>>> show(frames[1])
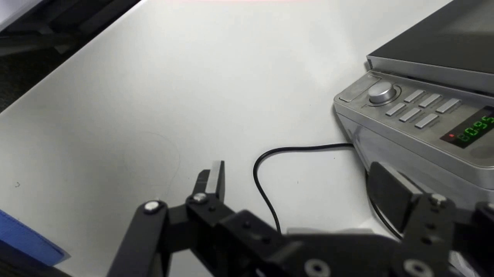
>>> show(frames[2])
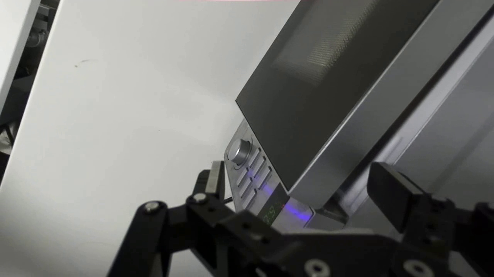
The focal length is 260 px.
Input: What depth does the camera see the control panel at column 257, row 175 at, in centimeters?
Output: 26.9 centimeters
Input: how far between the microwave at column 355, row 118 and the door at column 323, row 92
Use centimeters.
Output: 4.4 centimeters
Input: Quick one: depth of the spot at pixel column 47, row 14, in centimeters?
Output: 48.7 centimeters
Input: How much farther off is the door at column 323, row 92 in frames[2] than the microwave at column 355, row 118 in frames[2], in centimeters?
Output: 3.7 centimeters
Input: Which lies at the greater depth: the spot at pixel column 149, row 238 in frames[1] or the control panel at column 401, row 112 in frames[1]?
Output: the control panel at column 401, row 112 in frames[1]
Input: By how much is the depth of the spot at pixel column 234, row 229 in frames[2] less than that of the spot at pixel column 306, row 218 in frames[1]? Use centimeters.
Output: 43.7 centimeters
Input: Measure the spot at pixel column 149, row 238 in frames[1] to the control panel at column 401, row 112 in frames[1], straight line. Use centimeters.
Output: 31.9 centimeters
